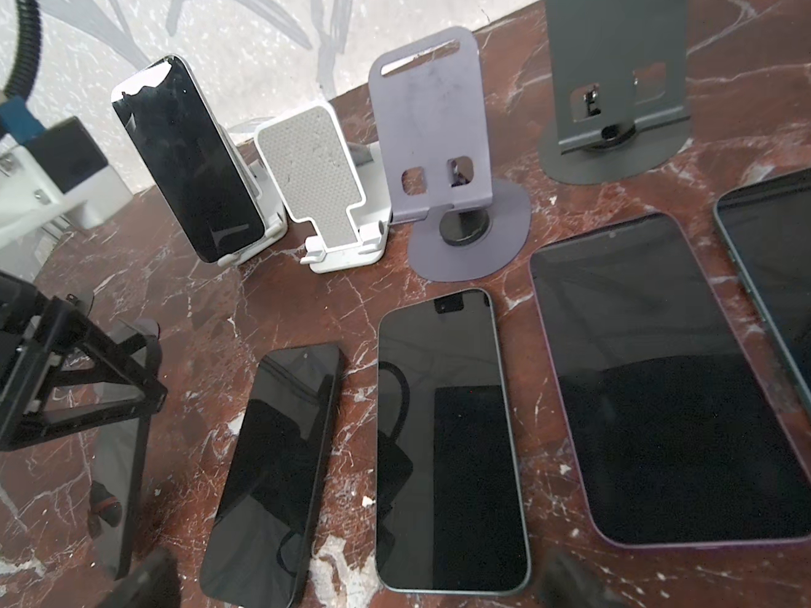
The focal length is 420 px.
My fingers vs the dark phone @ (182, 143): how far apart, left to right?
a: 13.7 centimeters to the right
b: 13.7 centimeters to the left
-> b: 13.7 centimeters to the left
Depth estimate for the dark phone @ (182, 143), please.
a: 34.4 centimeters
b: 56.8 centimeters
-> a: 34.4 centimeters
Teleop check — nudging the hand 10 centimeters forward, would it still be short of the grey stand @ (617, 128)?
a: No
b: Yes
-> b: Yes
The grey stand @ (617, 128), left of the hand or right of it?
a: right
b: left
-> a: right
